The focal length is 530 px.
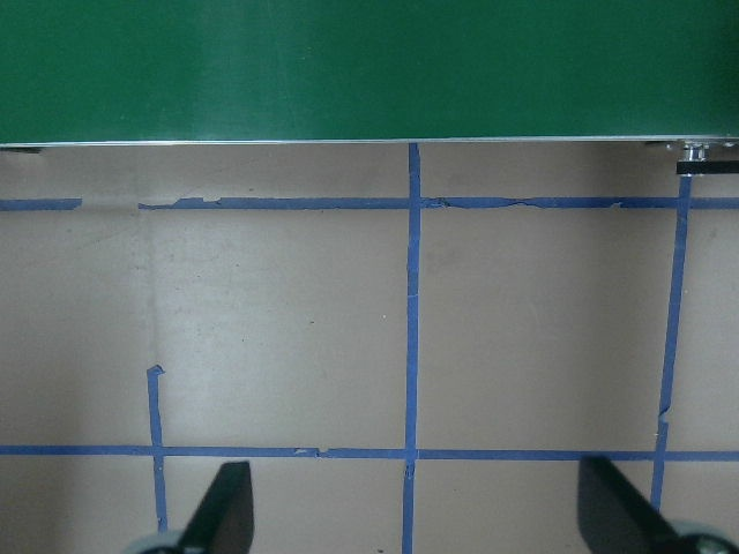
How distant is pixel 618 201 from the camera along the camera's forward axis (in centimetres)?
47.5

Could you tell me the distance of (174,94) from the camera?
0.396 metres

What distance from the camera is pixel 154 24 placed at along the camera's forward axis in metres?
0.390

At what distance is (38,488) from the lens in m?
0.531

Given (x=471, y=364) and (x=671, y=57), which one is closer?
(x=671, y=57)

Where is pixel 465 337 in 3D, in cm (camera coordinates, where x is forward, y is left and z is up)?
(49.8, -8.6, -5.7)

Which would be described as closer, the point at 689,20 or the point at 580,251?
the point at 689,20

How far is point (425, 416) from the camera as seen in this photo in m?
0.510

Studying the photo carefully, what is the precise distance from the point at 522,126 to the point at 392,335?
0.712ft

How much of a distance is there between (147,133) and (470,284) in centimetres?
29.7

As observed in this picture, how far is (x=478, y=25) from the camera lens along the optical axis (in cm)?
38.6

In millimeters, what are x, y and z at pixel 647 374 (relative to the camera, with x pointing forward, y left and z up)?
(500, -256, -92)

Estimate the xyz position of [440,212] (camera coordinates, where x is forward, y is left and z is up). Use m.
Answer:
(0.480, -0.060, 0.057)

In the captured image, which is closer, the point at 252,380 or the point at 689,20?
the point at 689,20

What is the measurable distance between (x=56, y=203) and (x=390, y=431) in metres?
0.375

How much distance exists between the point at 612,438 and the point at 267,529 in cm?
34.9

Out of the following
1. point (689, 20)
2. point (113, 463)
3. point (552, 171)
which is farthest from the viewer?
point (113, 463)

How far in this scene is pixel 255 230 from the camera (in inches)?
19.14

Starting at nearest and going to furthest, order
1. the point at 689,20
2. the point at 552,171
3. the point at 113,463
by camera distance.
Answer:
the point at 689,20, the point at 552,171, the point at 113,463

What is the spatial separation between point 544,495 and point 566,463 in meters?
0.039

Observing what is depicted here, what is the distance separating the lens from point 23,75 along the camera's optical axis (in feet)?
1.302

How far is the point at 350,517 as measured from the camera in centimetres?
52.8

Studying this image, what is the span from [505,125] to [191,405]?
1.248 ft
